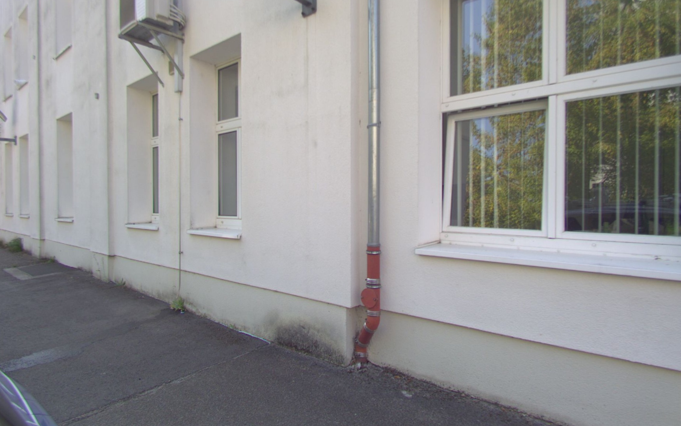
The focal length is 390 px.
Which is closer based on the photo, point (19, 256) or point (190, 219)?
point (190, 219)

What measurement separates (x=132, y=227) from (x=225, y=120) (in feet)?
8.30

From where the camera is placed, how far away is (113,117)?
673cm

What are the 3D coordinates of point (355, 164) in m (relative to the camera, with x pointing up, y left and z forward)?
(0.41, -0.13, 3.45)

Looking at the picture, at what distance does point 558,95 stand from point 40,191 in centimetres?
1133

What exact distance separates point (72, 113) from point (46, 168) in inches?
65.6

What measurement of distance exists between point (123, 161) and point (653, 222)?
701cm

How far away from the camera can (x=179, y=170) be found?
5.28 m

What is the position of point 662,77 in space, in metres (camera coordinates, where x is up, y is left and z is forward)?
(0.91, -2.21, 2.72)

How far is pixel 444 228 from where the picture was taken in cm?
339

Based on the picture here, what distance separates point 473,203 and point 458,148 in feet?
1.62

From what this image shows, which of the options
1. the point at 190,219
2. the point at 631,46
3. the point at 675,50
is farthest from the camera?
the point at 190,219

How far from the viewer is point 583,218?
111 inches

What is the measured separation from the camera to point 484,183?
3.54 m

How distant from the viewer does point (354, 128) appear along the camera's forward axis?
3427 mm

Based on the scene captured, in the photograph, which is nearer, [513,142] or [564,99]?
[564,99]

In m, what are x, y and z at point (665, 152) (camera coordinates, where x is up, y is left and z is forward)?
(0.41, -2.27, 2.77)

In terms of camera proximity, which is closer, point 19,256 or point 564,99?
point 564,99

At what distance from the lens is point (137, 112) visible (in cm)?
650

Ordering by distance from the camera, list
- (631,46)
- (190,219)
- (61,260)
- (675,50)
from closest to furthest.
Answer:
(675,50) < (631,46) < (190,219) < (61,260)

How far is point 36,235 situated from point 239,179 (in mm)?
8266

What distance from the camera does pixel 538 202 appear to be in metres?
3.18

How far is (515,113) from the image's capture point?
10.8 feet
